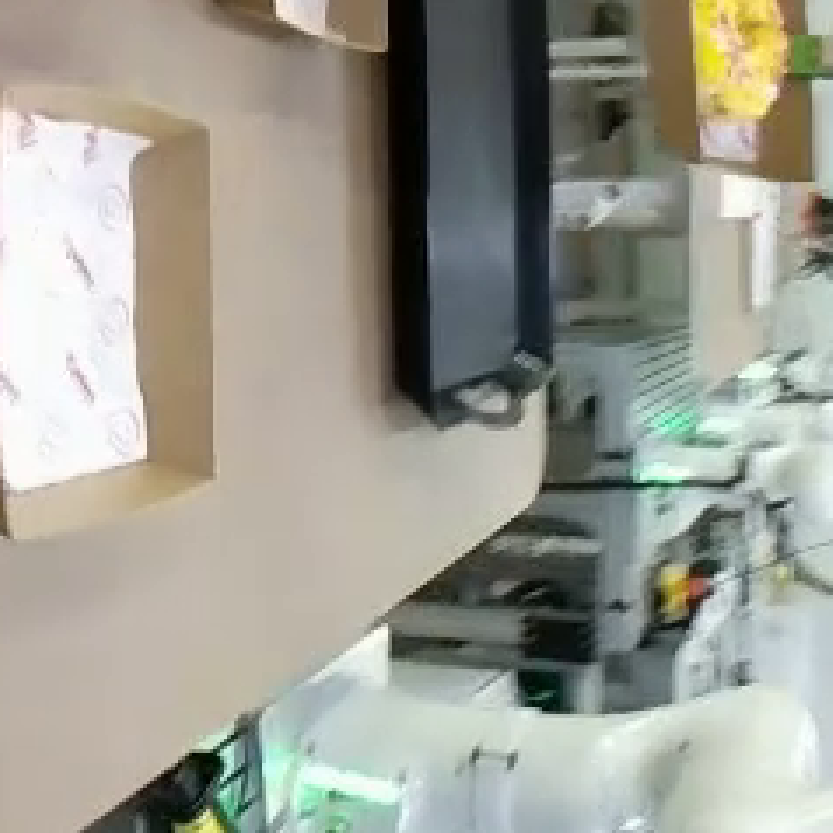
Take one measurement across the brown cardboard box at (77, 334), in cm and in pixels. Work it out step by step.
True size: about 15.1 cm
Edges: (72, 88), (81, 525)
Apparent size = sqrt((81 - 72)^2 + (525 - 88)^2) = 437 px
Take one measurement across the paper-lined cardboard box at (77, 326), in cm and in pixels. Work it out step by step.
True size: about 15.1 cm
Edges: (72, 87), (82, 525)
Apparent size = sqrt((82 - 72)^2 + (525 - 87)^2) = 438 px
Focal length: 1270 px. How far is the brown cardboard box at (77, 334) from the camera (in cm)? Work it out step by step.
Depth = focal length * true size / apparent size = 1270 * 15.1 / 437 = 43.9 cm
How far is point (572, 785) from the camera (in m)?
0.949
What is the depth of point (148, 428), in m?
0.497
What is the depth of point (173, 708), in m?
0.533
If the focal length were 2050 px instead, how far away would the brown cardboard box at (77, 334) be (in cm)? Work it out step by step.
Depth = focal length * true size / apparent size = 2050 * 15.1 / 437 = 70.8 cm
